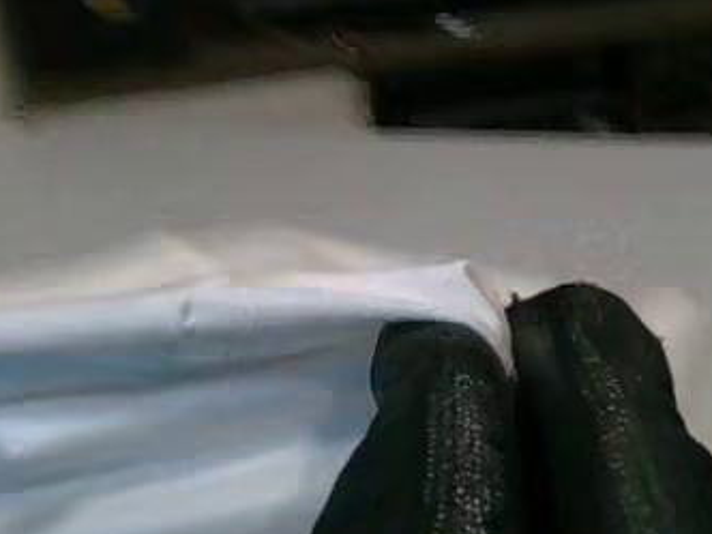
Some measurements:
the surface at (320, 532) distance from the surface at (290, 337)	4 centimetres
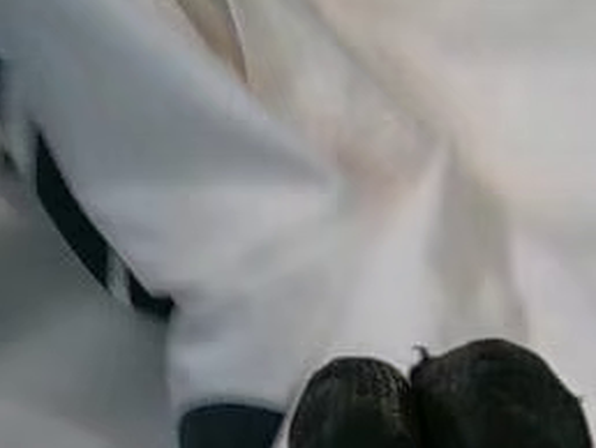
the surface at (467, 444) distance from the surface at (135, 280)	18 centimetres
